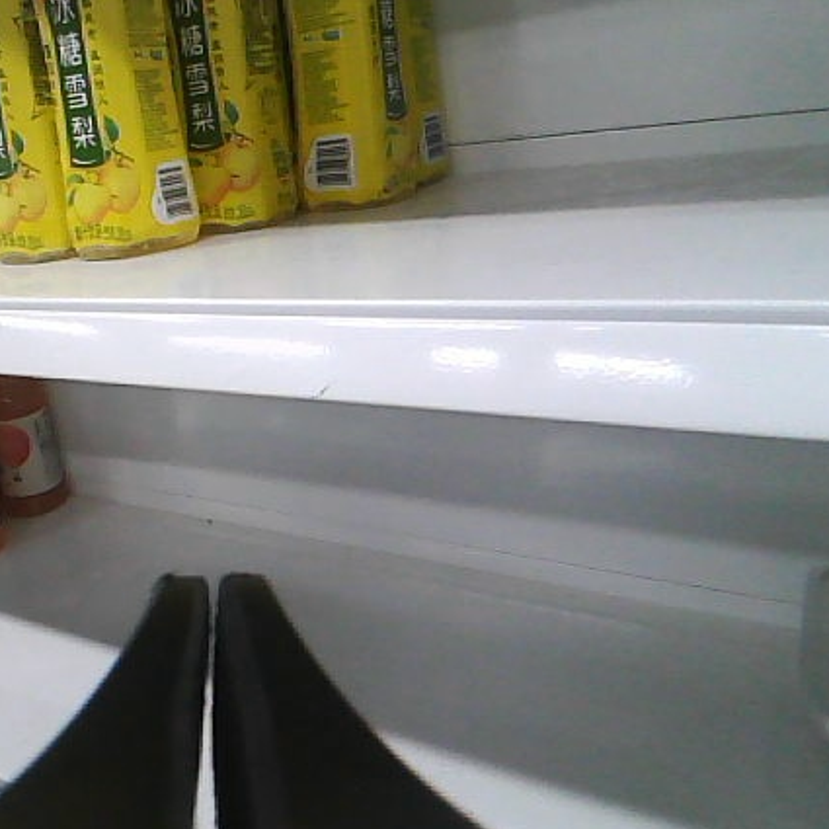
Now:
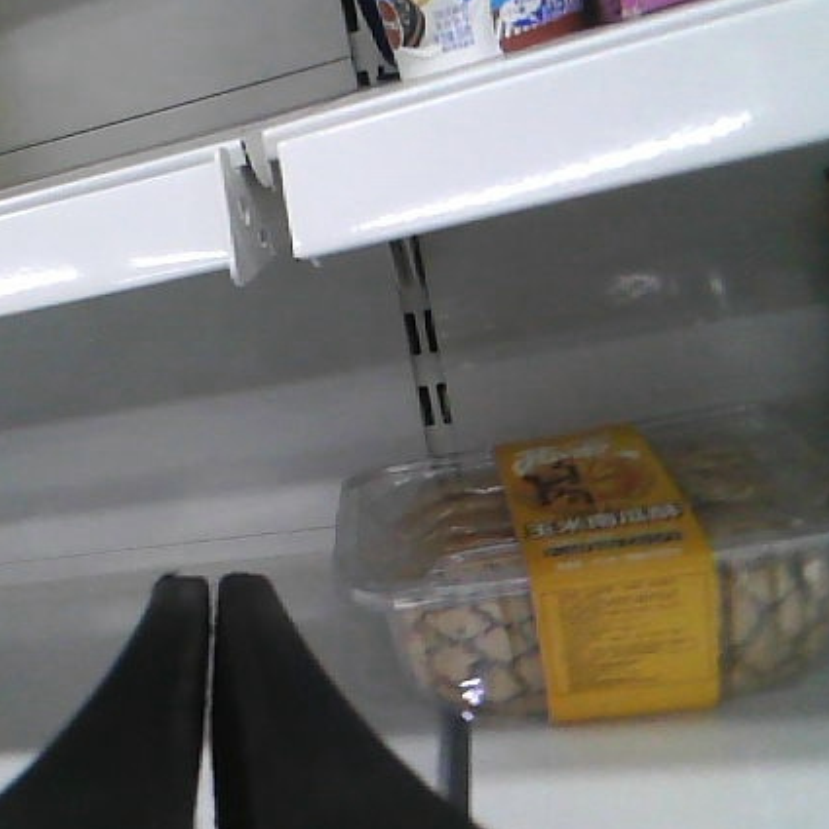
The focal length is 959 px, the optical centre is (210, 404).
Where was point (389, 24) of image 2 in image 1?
out of view
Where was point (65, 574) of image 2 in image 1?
[446, 559]
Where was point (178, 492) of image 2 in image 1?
[590, 515]
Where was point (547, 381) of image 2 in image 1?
out of view
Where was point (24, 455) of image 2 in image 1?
[433, 438]
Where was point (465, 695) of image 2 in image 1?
out of view
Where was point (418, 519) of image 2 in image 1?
out of view
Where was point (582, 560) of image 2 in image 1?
out of view
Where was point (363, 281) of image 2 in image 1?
out of view
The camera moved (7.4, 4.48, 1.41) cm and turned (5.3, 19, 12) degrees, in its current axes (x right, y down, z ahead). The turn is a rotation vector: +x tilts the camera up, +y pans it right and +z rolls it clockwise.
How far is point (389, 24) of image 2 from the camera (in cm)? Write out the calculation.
Same point in image 1: out of view, so can't triangulate
Depth by eye ~ 35.1 cm
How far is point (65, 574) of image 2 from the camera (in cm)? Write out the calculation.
Same point in image 1: (446, 559)
Lens distortion: small
Without the rotation = (446, 559) rotated by (-5.3, -19, -12) degrees = (162, 626)
Shift in x = 162 - 65 = 97 px
Pixels from centre = 162 - 210 = -48 px
Depth = (focal length * move right - pixels from centre * move ahead) / shift = (959 * 7.4 - (-48) * 1.41) / 97 = (7096.6 - (-67.68)) / 97 = 7164.28 / 97 = 73.9 cm
